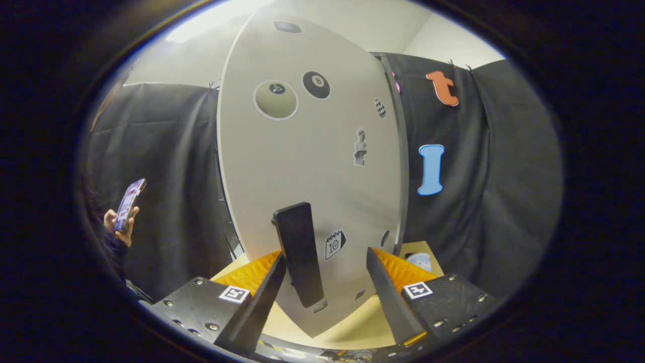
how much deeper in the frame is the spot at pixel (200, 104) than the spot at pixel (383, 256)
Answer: 62.2 cm
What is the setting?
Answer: Indoor area with black curtains
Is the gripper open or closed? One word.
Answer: Open
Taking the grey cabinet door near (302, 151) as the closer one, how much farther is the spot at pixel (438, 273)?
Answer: 45.8 cm
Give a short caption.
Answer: Gripper facing a sticker-covered pale panel
